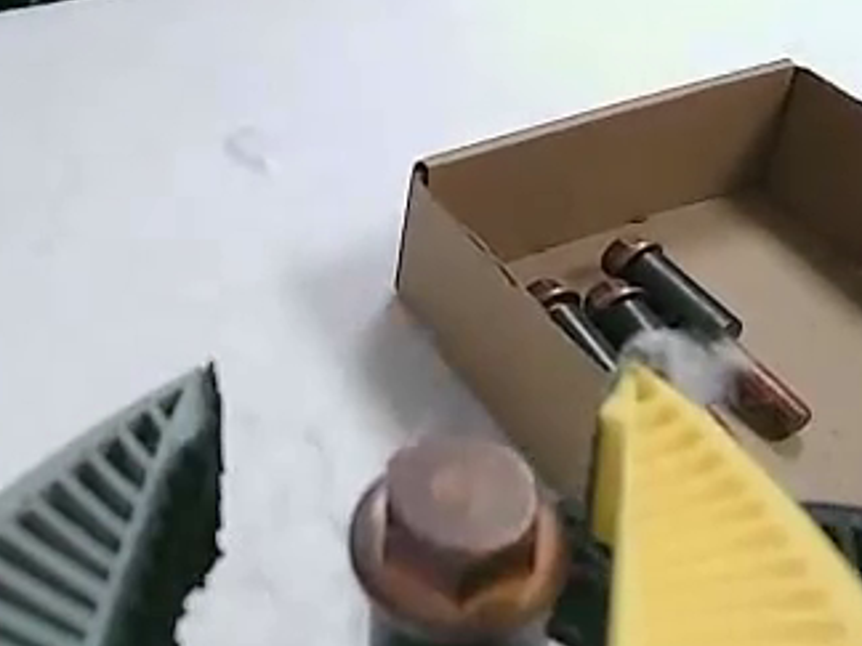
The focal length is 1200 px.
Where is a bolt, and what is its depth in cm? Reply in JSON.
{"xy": [464, 495], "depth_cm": 11.9}
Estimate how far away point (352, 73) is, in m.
0.48
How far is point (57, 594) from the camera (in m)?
0.09
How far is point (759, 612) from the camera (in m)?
0.09
